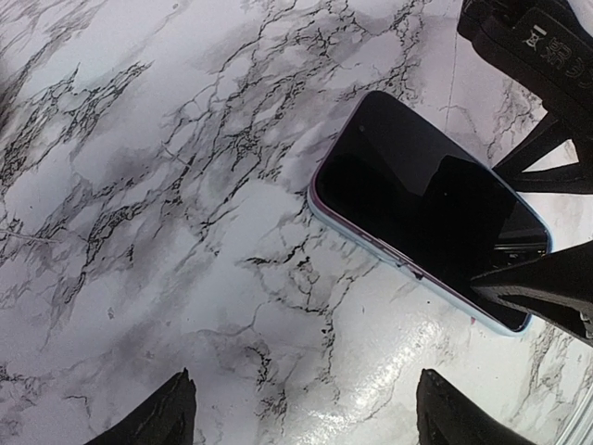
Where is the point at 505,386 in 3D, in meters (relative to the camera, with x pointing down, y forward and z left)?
(0.095, 0.145, -0.123)

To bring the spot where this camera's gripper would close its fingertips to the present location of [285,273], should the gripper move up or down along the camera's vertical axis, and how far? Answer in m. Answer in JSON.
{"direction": "up", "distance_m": 0.033}

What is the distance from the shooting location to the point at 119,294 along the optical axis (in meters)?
0.13

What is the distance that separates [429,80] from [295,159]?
0.11 m

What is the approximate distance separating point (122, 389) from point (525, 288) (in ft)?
0.61

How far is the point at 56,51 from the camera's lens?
153 millimetres

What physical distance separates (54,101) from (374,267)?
0.721ft

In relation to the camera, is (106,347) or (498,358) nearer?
(106,347)

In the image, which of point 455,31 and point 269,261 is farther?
point 455,31

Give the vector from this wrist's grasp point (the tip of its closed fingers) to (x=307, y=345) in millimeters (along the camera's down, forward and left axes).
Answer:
(1, 46, -1)

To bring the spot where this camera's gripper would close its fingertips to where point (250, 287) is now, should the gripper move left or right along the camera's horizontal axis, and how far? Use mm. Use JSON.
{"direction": "left", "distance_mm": 25}

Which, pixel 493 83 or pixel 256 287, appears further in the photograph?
pixel 493 83

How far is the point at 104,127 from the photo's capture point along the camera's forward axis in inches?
5.79

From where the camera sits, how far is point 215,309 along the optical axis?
138mm

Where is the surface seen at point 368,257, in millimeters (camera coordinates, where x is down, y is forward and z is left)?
(14, 150, -32)

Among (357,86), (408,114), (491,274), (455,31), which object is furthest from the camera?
(455,31)

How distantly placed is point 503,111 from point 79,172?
0.903ft

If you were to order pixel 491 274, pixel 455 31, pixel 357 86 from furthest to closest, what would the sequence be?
pixel 455 31
pixel 357 86
pixel 491 274

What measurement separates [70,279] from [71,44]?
0.17m

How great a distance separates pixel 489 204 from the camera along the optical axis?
14.6 cm

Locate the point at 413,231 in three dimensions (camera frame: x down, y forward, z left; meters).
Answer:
(0.001, 0.136, -0.051)

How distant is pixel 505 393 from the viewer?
5.69 inches

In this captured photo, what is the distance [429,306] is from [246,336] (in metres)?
0.09

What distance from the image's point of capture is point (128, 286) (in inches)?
5.29

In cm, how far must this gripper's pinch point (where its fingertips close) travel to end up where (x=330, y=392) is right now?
5.2

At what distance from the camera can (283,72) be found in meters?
0.17

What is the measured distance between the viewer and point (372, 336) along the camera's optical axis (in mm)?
143
